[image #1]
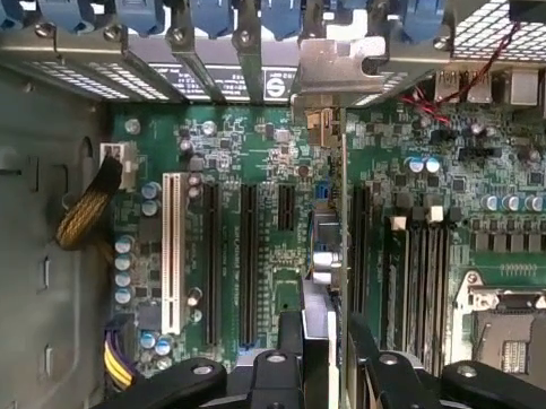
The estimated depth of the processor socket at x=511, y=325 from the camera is 0.25 metres.
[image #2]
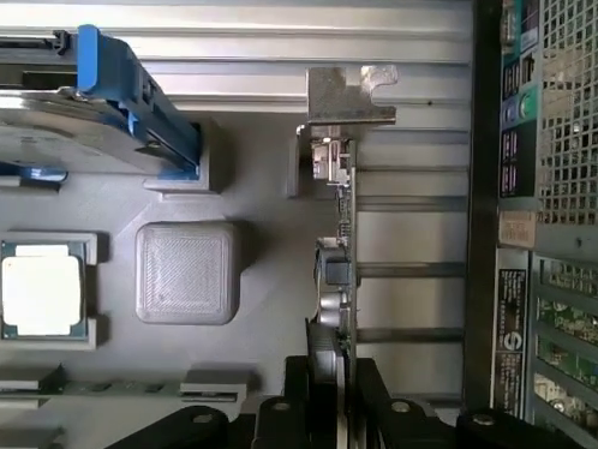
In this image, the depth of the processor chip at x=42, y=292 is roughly 0.25 metres.
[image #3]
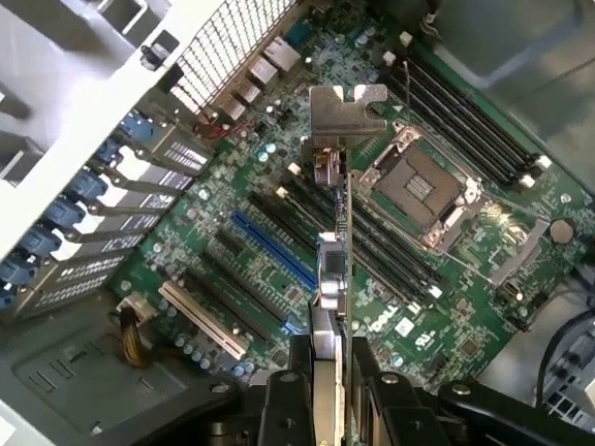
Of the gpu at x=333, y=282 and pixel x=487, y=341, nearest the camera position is the gpu at x=333, y=282.
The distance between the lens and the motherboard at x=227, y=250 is 0.33 metres.
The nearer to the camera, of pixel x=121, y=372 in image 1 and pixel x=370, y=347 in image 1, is pixel x=370, y=347 in image 1.
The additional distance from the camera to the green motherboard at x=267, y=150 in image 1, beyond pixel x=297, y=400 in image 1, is 0.16 metres.
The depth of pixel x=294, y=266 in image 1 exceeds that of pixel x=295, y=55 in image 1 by 0.11 metres.
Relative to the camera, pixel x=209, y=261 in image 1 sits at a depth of 0.25 metres.
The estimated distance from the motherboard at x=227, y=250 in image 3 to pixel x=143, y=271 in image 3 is 0.07 metres.
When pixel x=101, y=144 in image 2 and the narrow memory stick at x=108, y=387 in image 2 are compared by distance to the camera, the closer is pixel x=101, y=144 in image 2.
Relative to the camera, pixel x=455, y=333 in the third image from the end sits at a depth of 0.25 metres.
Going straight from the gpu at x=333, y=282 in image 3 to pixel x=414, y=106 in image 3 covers 0.23 metres.
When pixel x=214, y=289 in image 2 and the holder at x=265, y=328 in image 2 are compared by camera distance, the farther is the holder at x=265, y=328 in image 2.
